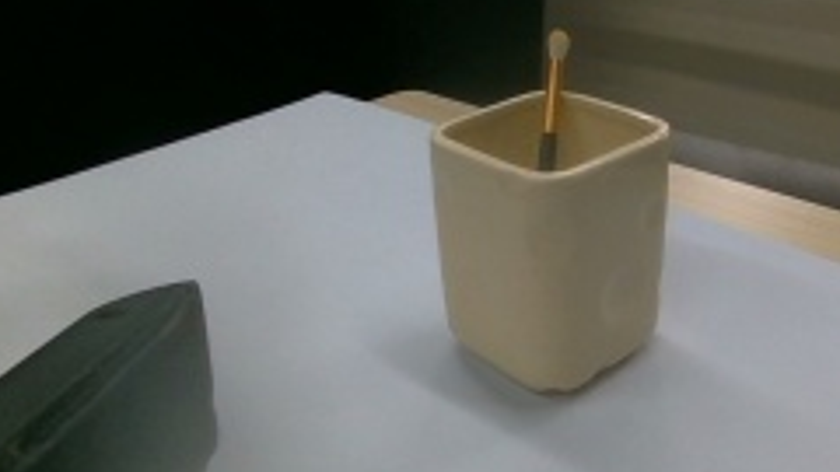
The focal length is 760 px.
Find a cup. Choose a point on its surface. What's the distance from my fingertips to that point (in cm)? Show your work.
Where the fingertips would meet: at (566, 300), depth ~ 11.2 cm
Cup: at (551, 236), depth ~ 29.3 cm
Ahead = object depth - fingertip depth = 29.3 - 11.2 = 18.1 cm
Right of the fingertips ~ 0.8 cm
Down from the fingertips ~ -1.4 cm
Distance = sqrt(ahead**2 + right**2 + down**2) = sqrt(18.1**2 + 0.8**2 + (-1.4)**2) = 18.2 cm
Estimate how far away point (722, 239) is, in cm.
45.7
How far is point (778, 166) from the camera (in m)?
1.78
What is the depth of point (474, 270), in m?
0.33
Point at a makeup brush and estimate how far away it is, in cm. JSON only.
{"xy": [547, 145], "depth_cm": 35.1}
